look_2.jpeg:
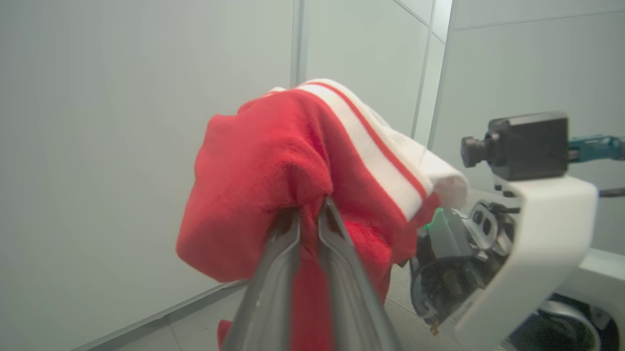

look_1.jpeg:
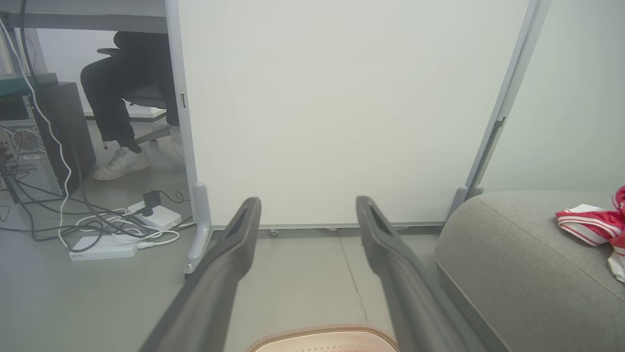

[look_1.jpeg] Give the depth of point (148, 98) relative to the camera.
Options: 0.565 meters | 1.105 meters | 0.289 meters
1.105 meters
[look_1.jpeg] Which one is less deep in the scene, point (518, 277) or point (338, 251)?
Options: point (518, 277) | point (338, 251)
point (518, 277)
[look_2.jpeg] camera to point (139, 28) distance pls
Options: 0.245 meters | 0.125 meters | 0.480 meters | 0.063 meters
0.480 meters
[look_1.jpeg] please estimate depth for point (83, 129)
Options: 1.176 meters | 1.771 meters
1.176 meters
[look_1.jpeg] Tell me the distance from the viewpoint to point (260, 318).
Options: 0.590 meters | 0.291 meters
0.590 meters
